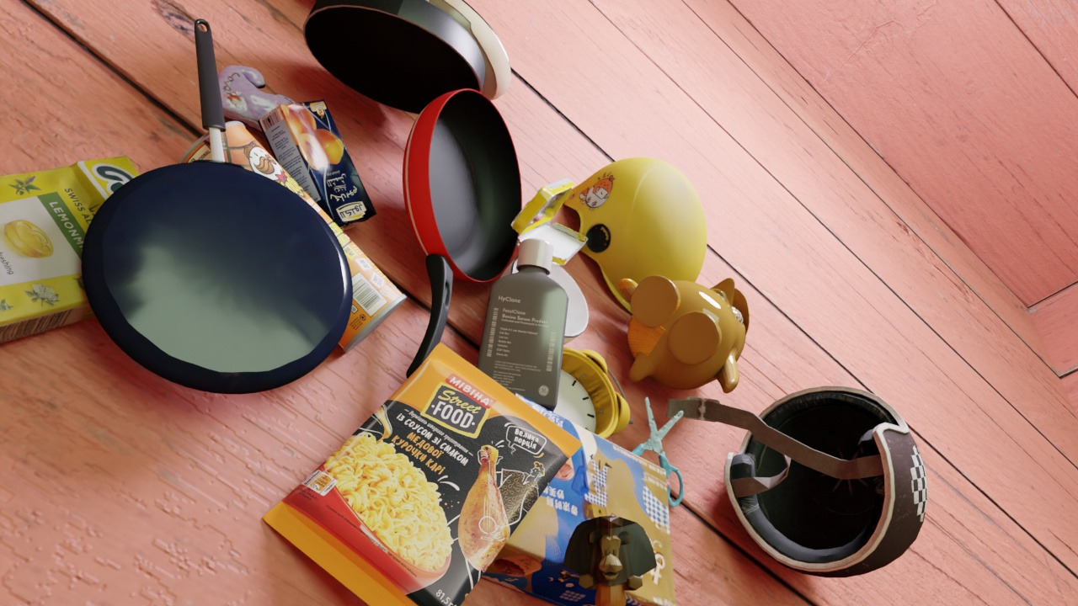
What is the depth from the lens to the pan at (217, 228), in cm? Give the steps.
Edges: (198, 19), (250, 392)
Actual size across the view ~ 30.5 cm
Size in pixels = sqrt((250 - 198)**2 + (392 - 19)**2) = 377 px
Focal length ~ 770 px
Distance = focal length * actual size / size in pixels = 770 * 30.5 / 377 = 62.3 cm
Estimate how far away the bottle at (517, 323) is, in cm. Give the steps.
Edges: (533, 238), (516, 393)
Actual size across the view ~ 16.0 cm
Size in pixels = sqrt((533 - 516)**2 + (393 - 238)**2) = 156 px
Distance = focal length * actual size / size in pixels = 770 * 16.0 / 156 = 79.0 cm
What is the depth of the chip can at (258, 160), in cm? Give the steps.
Edges: (200, 137), (376, 326)
Actual size across the view ~ 23.3 cm
Size in pixels = sqrt((376 - 200)**2 + (326 - 137)**2) = 258 px
Distance = focal length * actual size / size in pixels = 770 * 23.3 / 258 = 69.5 cm
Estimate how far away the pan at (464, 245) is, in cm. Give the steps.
Edges: (434, 98), (440, 340)
Actual size across the view ~ 25.4 cm
Size in pixels = sqrt((440 - 434)**2 + (340 - 98)**2) = 242 px
Distance = focal length * actual size / size in pixels = 770 * 25.4 / 242 = 80.8 cm
